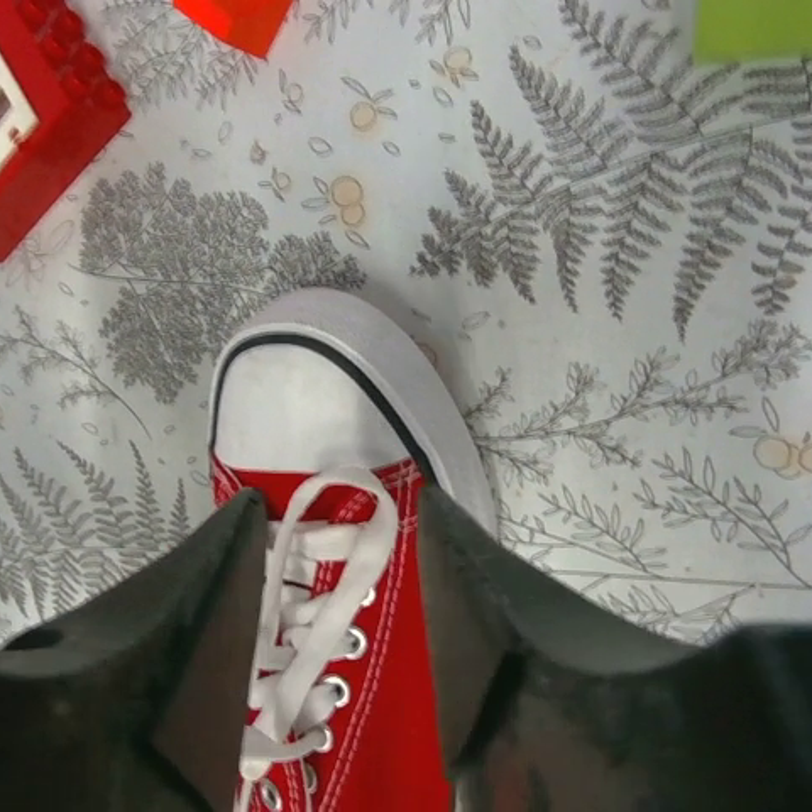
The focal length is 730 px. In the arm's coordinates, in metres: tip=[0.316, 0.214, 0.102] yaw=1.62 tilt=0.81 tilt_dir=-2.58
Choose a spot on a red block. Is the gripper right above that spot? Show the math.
Red block: at (5, 109)
Spot straight below the gripper: (461, 431)
Error right in the picture ≈ -0.167 m
Error up in the picture ≈ 0.105 m
Picture right, in the arm's axes = (cos(yaw), sin(yaw)) = (cos(1.62), sin(1.62)) = (-0.049, 0.999)
Picture up, in the arm's axes = (-sin(yaw), cos(yaw)) = (-0.999, -0.049)
Move = error right × picture right + error up × picture up = -0.167 × (-0.049, 0.999) + 0.105 × (-0.999, -0.049) = (-0.097, -0.172) m
New position = tip + move = (0.316, 0.214) + (-0.097, -0.172) = (0.219, 0.042) m
Length of the move = √((-0.097)² + (-0.172)²) = 0.197 m
Lined up (within 0.02 m)? 0.197 ≥ 0.02, so no
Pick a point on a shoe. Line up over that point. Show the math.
Shoe: at (339, 427)
Spot straight below the gripper: (461, 431)
Error right in the picture ≈ -0.029 m
Error up in the picture ≈ 0.002 m
Picture right, in the arm's axes = (cos(yaw), sin(yaw)) = (cos(1.62), sin(1.62)) = (-0.049, 0.999)
Picture up, in the arm's axes = (-sin(yaw), cos(yaw)) = (-0.999, -0.049)
Move = error right × picture right + error up × picture up = -0.029 × (-0.049, 0.999) + 0.002 × (-0.999, -0.049) = (-0.001, -0.029) m
New position = tip + move = (0.316, 0.214) + (-0.001, -0.029) = (0.315, 0.185) m
Length of the move = √((-0.001)² + (-0.029)²) = 0.029 m
Lined up to begin with (within 0.02 m)? 0.029 ≥ 0.02, so no
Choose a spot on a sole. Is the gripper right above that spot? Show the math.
Sole: at (323, 320)
Spot straight below the gripper: (461, 431)
Error right in the picture ≈ -0.035 m
Error up in the picture ≈ 0.033 m
Picture right, in the arm's axes = (cos(yaw), sin(yaw)) = (cos(1.62), sin(1.62)) = (-0.049, 0.999)
Picture up, in the arm's axes = (-sin(yaw), cos(yaw)) = (-0.999, -0.049)
Move = error right × picture right + error up × picture up = -0.035 × (-0.049, 0.999) + 0.033 × (-0.999, -0.049) = (-0.031, -0.037) m
New position = tip + move = (0.316, 0.214) + (-0.031, -0.037) = (0.285, 0.177) m
Length of the move = √((-0.031)² + (-0.037)²) = 0.048 m
Lined up (within 0.02 m)? 0.048 ≥ 0.02, so no
